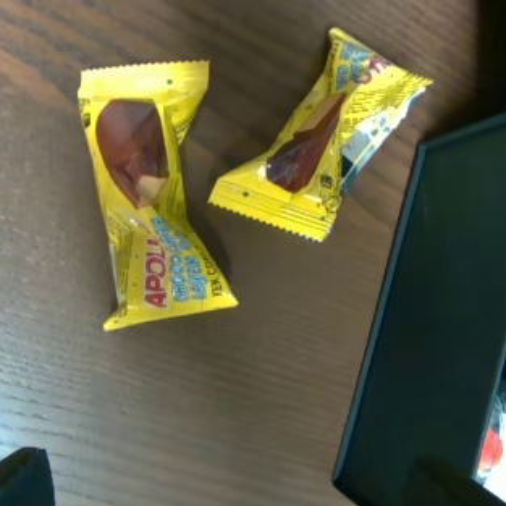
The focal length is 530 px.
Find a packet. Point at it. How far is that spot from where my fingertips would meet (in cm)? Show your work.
Where the fingertips would meet: at (219, 477), depth ≈ 9.5 cm
Packet: at (286, 188), depth ≈ 22.0 cm
Ahead = object depth − fingertip depth = 22.0 − 9.5 = 12.5 cm
Right of the fingertips ≈ 2.7 cm
Down from the fingertips ≈ -7.7 cm
Total distance = √(ahead² + right² + down²) = √(12.5² + 2.7² + (-7.7)²) = 14.9 cm
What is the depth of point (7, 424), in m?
0.216
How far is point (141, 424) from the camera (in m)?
0.233
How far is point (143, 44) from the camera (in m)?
0.230
